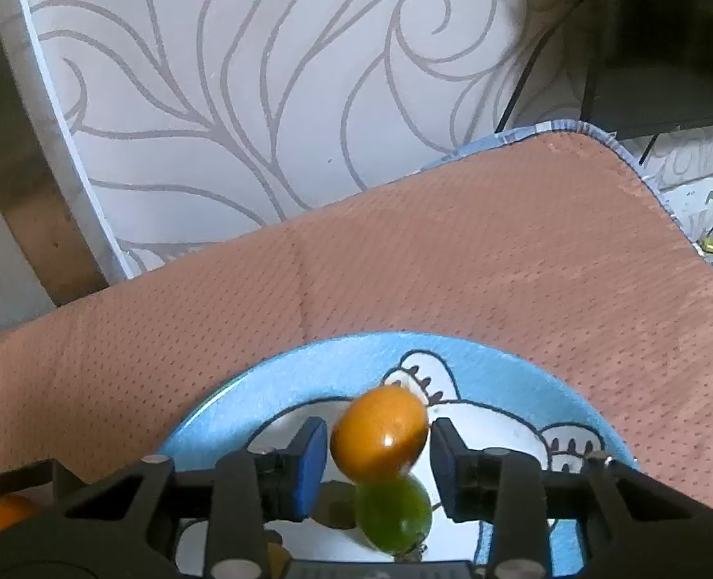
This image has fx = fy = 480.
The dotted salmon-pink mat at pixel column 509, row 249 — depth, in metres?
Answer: Roughly 0.302 m
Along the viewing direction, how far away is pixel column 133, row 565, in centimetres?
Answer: Roughly 5.7 cm
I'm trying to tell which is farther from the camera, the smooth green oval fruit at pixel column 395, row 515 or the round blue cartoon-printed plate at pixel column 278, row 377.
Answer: The round blue cartoon-printed plate
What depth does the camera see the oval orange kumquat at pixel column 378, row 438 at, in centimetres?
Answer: Roughly 13.1 cm
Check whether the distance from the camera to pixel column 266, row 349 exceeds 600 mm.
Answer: No
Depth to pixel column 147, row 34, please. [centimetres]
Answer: Roughly 30.2 cm
